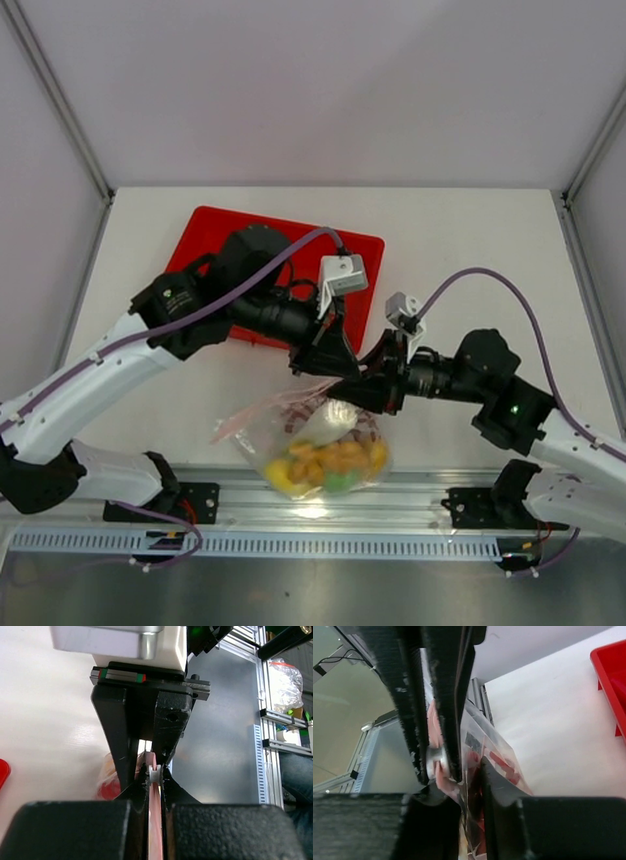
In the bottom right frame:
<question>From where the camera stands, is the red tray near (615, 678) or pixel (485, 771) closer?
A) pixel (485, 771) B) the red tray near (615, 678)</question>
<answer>A) pixel (485, 771)</answer>
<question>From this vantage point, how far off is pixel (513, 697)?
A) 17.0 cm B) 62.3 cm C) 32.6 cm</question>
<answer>B) 62.3 cm</answer>
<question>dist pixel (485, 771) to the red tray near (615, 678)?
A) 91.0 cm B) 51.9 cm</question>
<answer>B) 51.9 cm</answer>
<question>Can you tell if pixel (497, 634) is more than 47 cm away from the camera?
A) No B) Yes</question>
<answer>B) Yes</answer>
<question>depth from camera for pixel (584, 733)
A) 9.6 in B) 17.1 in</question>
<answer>B) 17.1 in</answer>
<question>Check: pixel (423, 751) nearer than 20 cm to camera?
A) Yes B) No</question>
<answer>A) Yes</answer>
